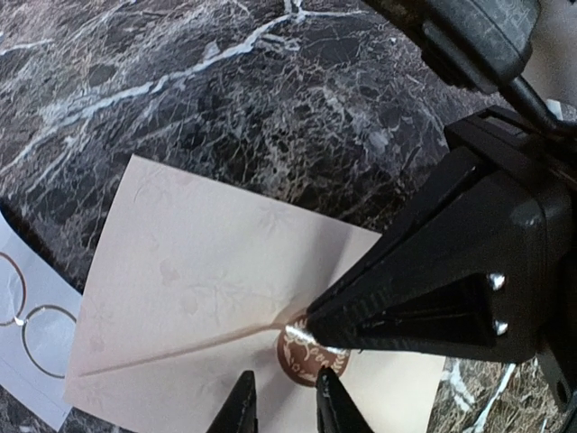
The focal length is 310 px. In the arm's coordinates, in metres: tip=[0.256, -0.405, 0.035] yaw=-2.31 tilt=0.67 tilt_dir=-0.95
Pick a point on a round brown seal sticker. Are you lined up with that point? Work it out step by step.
Round brown seal sticker: at (303, 356)
Going straight down, the gripper lands at: (279, 367)
Error right in the image ≈ 0.010 m
Error up in the image ≈ 0.004 m
Image right, in the arm's axes = (cos(yaw), sin(yaw)) = (cos(-2.31), sin(-2.31)) = (-0.674, -0.739)
Image up, in the arm's axes = (-sin(yaw), cos(yaw)) = (0.739, -0.674)
Move = error right * image right + error up * image up = 0.010 * (-0.674, -0.739) + 0.004 * (0.739, -0.674) = (-0.004, -0.010) m
Target = tip + move = (0.256, -0.405) + (-0.004, -0.010) = (0.252, -0.415) m
Distance to move = sqrt((-0.004)^2 + (-0.010)^2) = 0.011 m
Lined up (within 0.02 m)? 0.011 < 0.02, so yes
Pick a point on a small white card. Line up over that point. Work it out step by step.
Small white card: at (39, 302)
Going straight down, the gripper lands at: (279, 367)
Error right in the image ≈ -0.101 m
Error up in the image ≈ 0.022 m
Image right, in the arm's axes = (cos(yaw), sin(yaw)) = (cos(-2.31), sin(-2.31)) = (-0.674, -0.739)
Image up, in the arm's axes = (-sin(yaw), cos(yaw)) = (0.739, -0.674)
Move = error right * image right + error up * image up = -0.101 * (-0.674, -0.739) + 0.022 * (0.739, -0.674) = (0.084, 0.060) m
Target = tip + move = (0.256, -0.405) + (0.084, 0.060) = (0.340, -0.345) m
Distance to move = sqrt(0.084^2 + 0.060^2) = 0.103 m
Lined up before moving (within 0.02 m)? 0.103 >= 0.02, so no
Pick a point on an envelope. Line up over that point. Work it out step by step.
Envelope: at (205, 268)
Going straight down, the gripper lands at: (279, 367)
Error right in the image ≈ -0.028 m
Error up in the image ≈ 0.040 m
Image right, in the arm's axes = (cos(yaw), sin(yaw)) = (cos(-2.31), sin(-2.31)) = (-0.674, -0.739)
Image up, in the arm's axes = (-sin(yaw), cos(yaw)) = (0.739, -0.674)
Move = error right * image right + error up * image up = -0.028 * (-0.674, -0.739) + 0.040 * (0.739, -0.674) = (0.048, -0.006) m
Target = tip + move = (0.256, -0.405) + (0.048, -0.006) = (0.304, -0.411) m
Distance to move = sqrt(0.048^2 + (-0.006)^2) = 0.048 m
Lined up before moving (within 0.02 m)? 0.048 >= 0.02, so no
